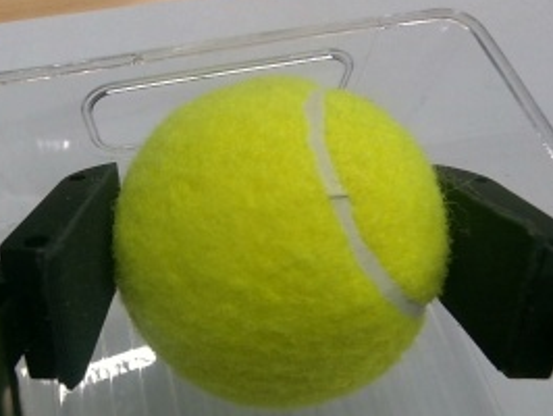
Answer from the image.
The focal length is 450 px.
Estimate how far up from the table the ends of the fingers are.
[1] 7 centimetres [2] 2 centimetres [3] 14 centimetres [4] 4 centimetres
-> 1
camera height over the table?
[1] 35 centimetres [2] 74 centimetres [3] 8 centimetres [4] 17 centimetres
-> 4
